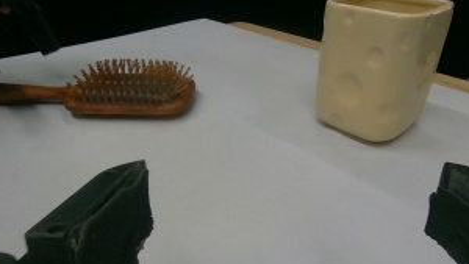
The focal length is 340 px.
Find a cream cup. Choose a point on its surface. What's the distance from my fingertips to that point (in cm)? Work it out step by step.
Where the fingertips would meet: at (282, 186), depth ≈ 11.2 cm
Cream cup: at (380, 63), depth ≈ 25.7 cm
Forward = object depth − fingertip depth = 25.7 − 11.2 = 14.5 cm
Right of the fingertips ≈ 8.6 cm
Down from the fingertips ≈ -8.3 cm
Straight-line distance = √(forward² + right² + down²) = √(14.5² + 8.6² + (-8.3)²) = 18.8 cm
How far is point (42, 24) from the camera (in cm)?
36.5
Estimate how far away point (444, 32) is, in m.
0.27
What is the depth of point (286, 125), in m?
0.33
